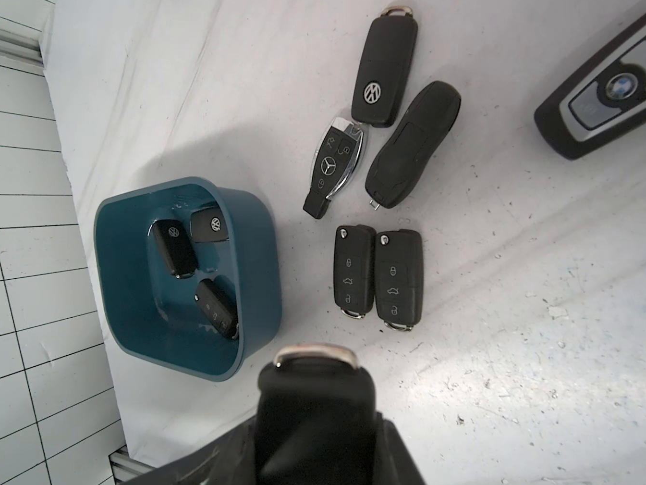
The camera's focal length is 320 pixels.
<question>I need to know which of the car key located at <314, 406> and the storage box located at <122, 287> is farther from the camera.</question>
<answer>the storage box</answer>
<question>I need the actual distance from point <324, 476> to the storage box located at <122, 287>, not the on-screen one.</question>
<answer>40.5 cm</answer>
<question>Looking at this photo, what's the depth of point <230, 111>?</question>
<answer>32.7 cm</answer>
